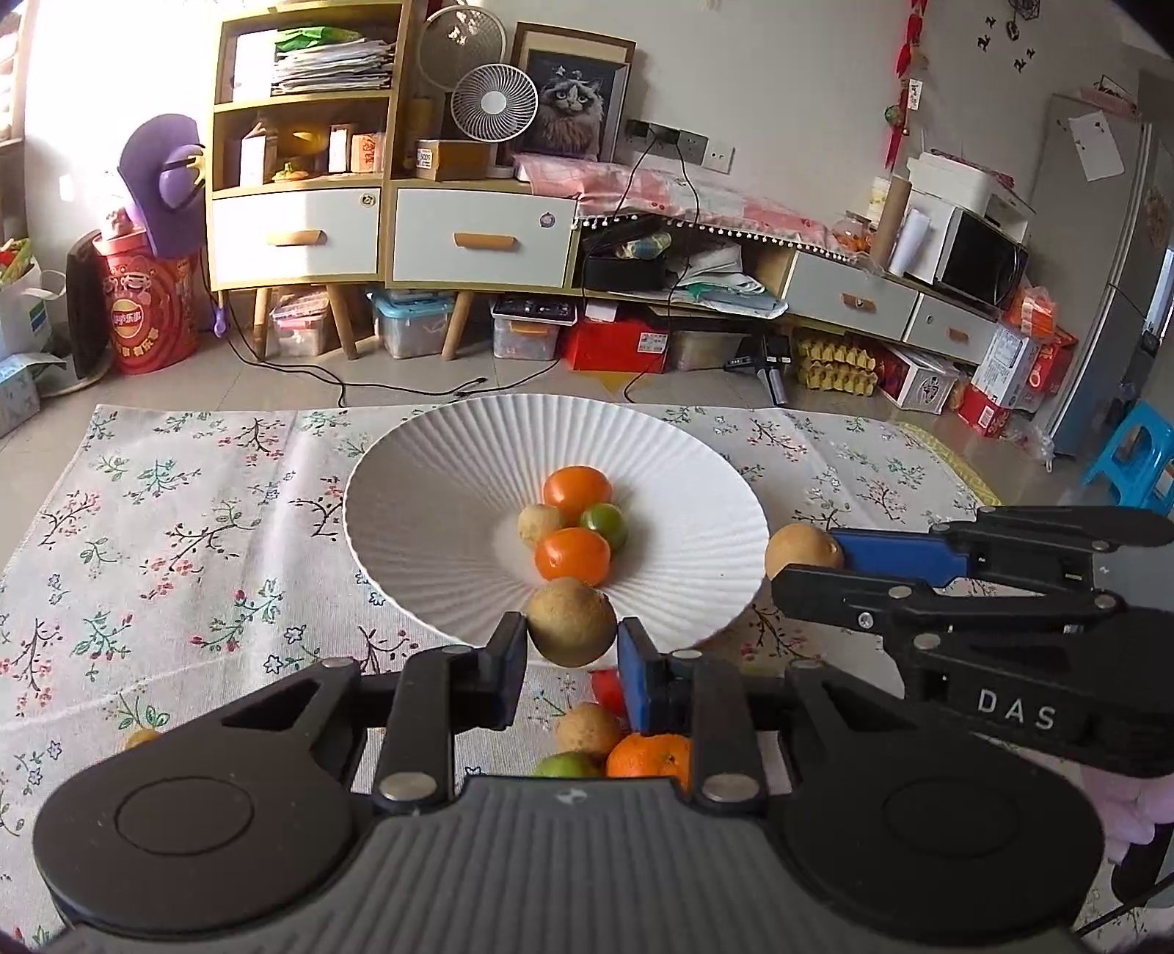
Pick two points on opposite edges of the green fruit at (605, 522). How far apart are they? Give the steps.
Real size ≈ 2.5 cm
Edges: (589, 508), (626, 540)
Size in the image = √((626 − 589)² + (540 − 508)²) = 49 px
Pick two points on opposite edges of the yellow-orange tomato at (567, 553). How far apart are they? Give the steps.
Real size ≈ 3.4 cm
Edges: (536, 549), (609, 560)
Size in the image = √((609 − 536)² + (560 − 549)²) = 74 px
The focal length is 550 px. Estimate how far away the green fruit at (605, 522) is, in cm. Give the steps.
Depth = focal length × real size ÷ size in the image = 550 × 2.5 ÷ 49 = 28.1 cm
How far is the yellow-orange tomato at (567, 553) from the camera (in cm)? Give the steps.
Depth = focal length × real size ÷ size in the image = 550 × 3.4 ÷ 74 = 25.3 cm
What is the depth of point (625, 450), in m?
0.330
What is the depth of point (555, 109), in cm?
103.1
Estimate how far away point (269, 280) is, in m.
0.928
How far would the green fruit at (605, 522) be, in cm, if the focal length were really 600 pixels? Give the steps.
Depth = focal length × real size ÷ size in the image = 600 × 2.5 ÷ 49 = 30.6 cm
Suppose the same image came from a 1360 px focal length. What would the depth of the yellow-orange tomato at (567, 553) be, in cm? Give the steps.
Depth = focal length × real size ÷ size in the image = 1360 × 3.4 ÷ 74 = 62.5 cm
